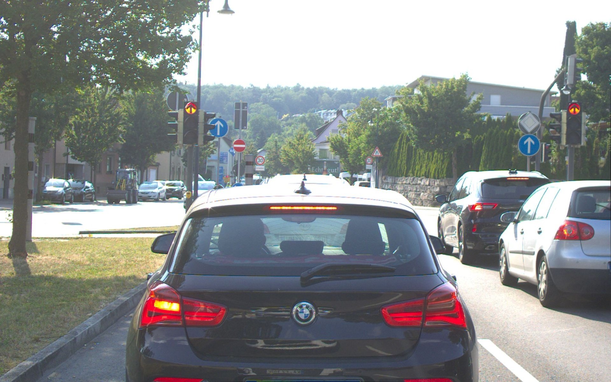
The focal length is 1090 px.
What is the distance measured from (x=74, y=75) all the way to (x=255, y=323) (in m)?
11.3

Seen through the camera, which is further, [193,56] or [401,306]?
[193,56]

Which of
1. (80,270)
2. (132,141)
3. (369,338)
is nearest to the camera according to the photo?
(369,338)

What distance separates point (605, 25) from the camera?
54.9 metres

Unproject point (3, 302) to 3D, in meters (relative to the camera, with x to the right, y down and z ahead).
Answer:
(-3.25, 1.25, 11.84)

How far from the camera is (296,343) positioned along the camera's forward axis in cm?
485

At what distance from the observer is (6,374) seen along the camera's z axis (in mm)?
7454

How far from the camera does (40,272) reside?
15.3 m

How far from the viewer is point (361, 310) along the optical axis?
488cm

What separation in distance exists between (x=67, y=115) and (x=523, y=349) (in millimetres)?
55264

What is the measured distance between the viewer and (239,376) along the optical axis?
480 cm

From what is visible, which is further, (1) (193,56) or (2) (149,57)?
(2) (149,57)

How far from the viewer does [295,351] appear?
487 cm

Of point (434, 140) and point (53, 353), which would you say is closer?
point (53, 353)

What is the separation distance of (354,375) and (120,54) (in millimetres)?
12135

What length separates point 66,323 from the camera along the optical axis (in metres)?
10.0

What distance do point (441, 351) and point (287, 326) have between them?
705 mm

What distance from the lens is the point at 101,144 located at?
76.2 meters

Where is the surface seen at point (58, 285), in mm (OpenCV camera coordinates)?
(-3082, 1218, 13684)

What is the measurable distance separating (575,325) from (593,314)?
92 centimetres

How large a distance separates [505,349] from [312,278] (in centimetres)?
514

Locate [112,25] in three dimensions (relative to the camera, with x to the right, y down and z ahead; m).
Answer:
(-2.94, -2.48, 16.85)

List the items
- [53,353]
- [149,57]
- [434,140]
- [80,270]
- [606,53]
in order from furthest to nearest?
1. [434,140]
2. [606,53]
3. [149,57]
4. [80,270]
5. [53,353]
